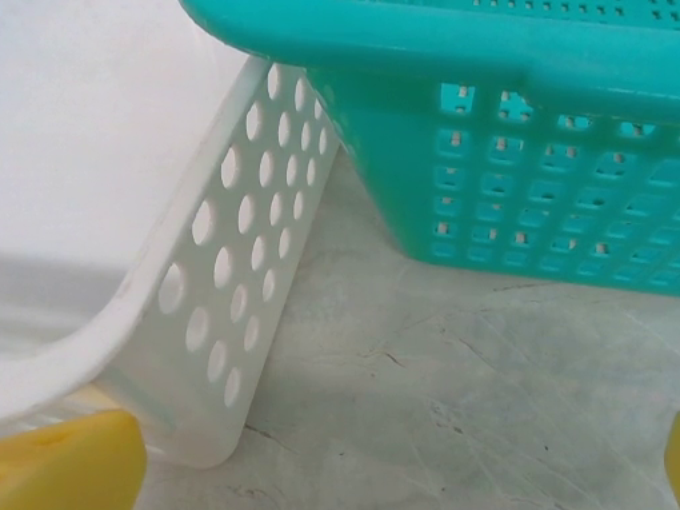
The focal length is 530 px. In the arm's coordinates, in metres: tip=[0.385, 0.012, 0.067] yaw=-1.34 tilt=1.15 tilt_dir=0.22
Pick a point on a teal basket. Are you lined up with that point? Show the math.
Teal basket: at (578, 100)
Going straight down, the gripper lands at: (400, 507)
Error right in the picture ~ 0.022 m
Error up in the picture ~ 0.027 m
Picture right, in the arm's axes = (cos(yaw), sin(yaw)) = (cos(-1.34), sin(-1.34)) = (0.229, -0.973)
Picture up, in the arm's axes = (-sin(yaw), cos(yaw)) = (0.973, 0.229)
Move = error right * picture right + error up * picture up = 0.022 * (0.229, -0.973) + 0.027 * (0.973, 0.229) = (0.031, -0.015) m
Target = tip + move = (0.385, 0.012) + (0.031, -0.015) = (0.416, -0.003) m
Length of the move = sqrt(0.031**2 + (-0.015)**2) = 0.034 m
Lined up (within 0.02 m)? 0.034 >= 0.02, so no
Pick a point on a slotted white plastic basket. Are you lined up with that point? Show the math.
Slotted white plastic basket: at (98, 236)
Going straight down, the gripper lands at: (400, 507)
Error right in the picture ~ -0.104 m
Error up in the picture ~ 0.083 m
Picture right, in the arm's axes = (cos(yaw), sin(yaw)) = (cos(-1.34), sin(-1.34)) = (0.229, -0.973)
Picture up, in the arm's axes = (-sin(yaw), cos(yaw)) = (0.973, 0.229)
Move = error right * picture right + error up * picture up = -0.104 * (0.229, -0.973) + 0.083 * (0.973, 0.229) = (0.057, 0.120) m
Target = tip + move = (0.385, 0.012) + (0.057, 0.120) = (0.442, 0.132) m
Length of the move = sqrt(0.057**2 + 0.120**2) = 0.133 m
Lined up (within 0.02 m)? 0.133 >= 0.02, so no
